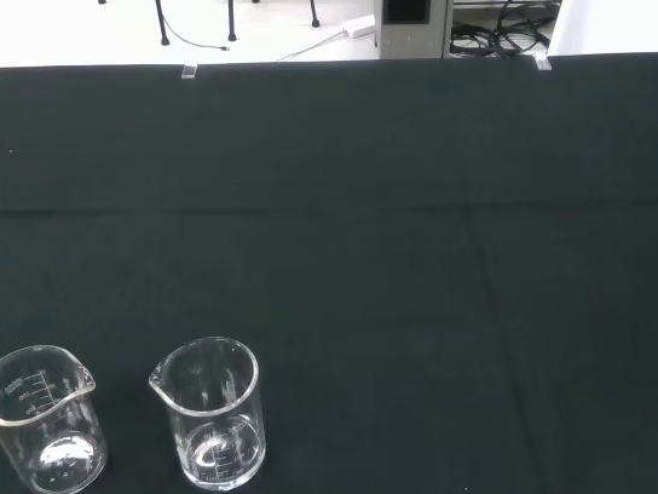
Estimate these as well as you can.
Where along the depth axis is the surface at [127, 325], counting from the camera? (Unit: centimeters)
Roughly 67.8 cm
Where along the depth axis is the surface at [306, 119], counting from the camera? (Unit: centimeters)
Roughly 93.9 cm
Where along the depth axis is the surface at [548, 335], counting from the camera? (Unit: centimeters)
Roughly 65.9 cm
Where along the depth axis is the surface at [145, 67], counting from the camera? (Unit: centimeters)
Roughly 104.9 cm
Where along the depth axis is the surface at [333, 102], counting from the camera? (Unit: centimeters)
Roughly 97.2 cm
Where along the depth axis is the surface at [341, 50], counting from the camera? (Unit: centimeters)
Roughly 265.9 cm
